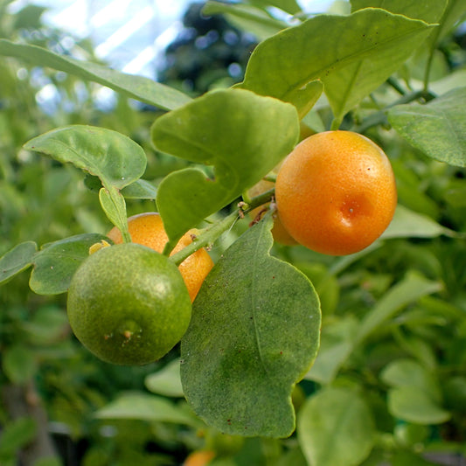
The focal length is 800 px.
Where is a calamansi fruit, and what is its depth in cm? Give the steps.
Pixel: (128, 304)
Edge pixels: (76, 271), (180, 337)
Apparent size = sqrt((180 - 76)**2 + (337 - 271)**2) = 123 px
Actual size ~ 3.2 cm
Distance from the camera = focal length * actual size / apparent size = 800 * 3.2 / 123 = 20.8 cm
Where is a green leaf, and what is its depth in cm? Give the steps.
Pixel: (249, 340)
Edge pixels: (237, 433), (267, 216)
Apparent size = sqrt((267 - 237)**2 + (433 - 216)**2) = 219 px
Actual size ~ 5.8 cm
Distance from the camera = focal length * actual size / apparent size = 800 * 5.8 / 219 = 21.2 cm
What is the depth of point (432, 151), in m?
0.23
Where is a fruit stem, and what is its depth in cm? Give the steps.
Pixel: (221, 226)
Edge pixels: (172, 260), (274, 189)
Apparent size = sqrt((274 - 172)**2 + (260 - 189)**2) = 124 px
Actual size ~ 3.8 cm
Distance from the camera = focal length * actual size / apparent size = 800 * 3.8 / 124 = 24.5 cm
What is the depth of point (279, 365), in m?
0.20
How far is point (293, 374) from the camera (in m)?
0.20
